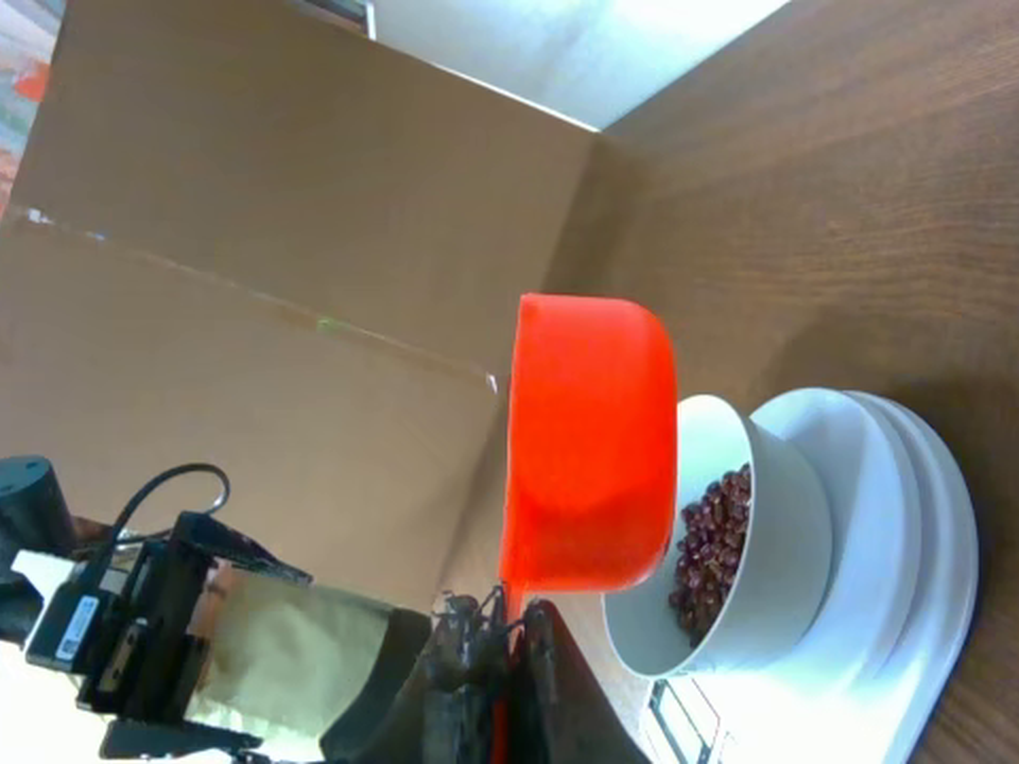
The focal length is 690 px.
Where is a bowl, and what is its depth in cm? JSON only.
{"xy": [771, 603], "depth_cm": 24.3}
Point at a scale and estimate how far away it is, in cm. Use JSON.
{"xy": [833, 703], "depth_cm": 25.0}
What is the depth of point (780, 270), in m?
0.44
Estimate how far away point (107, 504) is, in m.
1.04
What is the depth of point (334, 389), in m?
1.07
